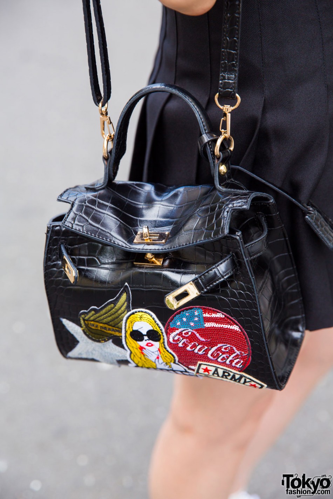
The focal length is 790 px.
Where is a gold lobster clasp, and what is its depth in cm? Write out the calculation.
Location: (228, 121)
Edges: (217, 157), (236, 94)
Apparent size = √((236 - 217)² + (157 - 94)²) = 66 px
True size ≈ 6.2 cm
Distance = focal length · true size / apparent size = 790 · 6.2 / 66 = 74.2 cm
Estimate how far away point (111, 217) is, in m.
0.776
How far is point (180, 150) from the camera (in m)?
0.829
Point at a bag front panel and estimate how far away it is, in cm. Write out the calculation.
Location: (144, 297)
Edges: (45, 277), (264, 340)
Apparent size = √((264 - 45)² + (340 - 277)²) = 228 px
True size ≈ 22.6 cm
Distance = focal length · true size / apparent size = 790 · 22.6 / 228 = 78.3 cm
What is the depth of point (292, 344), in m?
0.830
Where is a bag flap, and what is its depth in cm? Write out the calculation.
Location: (154, 213)
Edges: (65, 216), (272, 201)
Apparent size = √((272 - 65)² + (216 - 201)²) = 208 px
True size ≈ 20.3 cm
Distance = focal length · true size / apparent size = 790 · 20.3 / 208 = 77.1 cm
